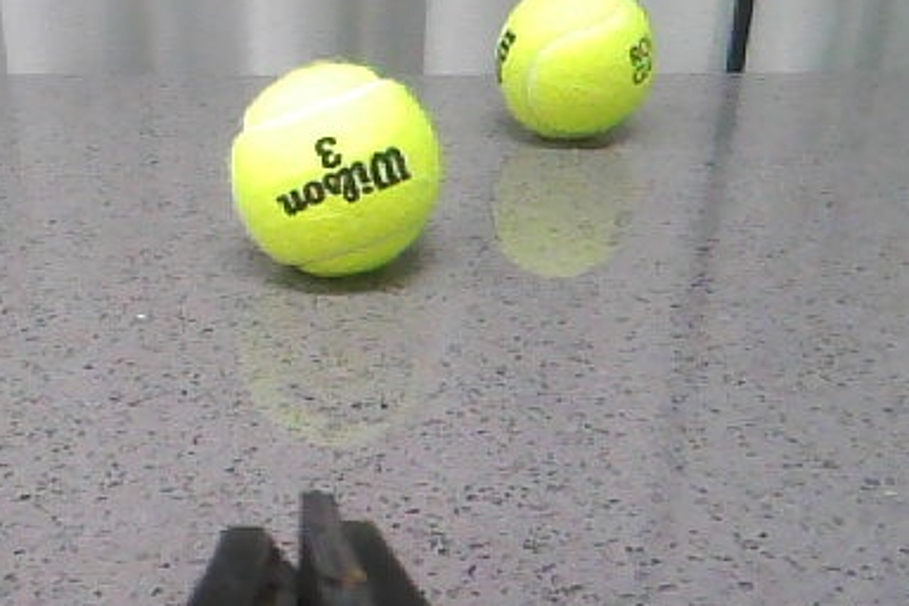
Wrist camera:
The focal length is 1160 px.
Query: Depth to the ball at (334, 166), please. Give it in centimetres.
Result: 36.5
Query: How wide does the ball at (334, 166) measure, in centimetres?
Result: 6.8
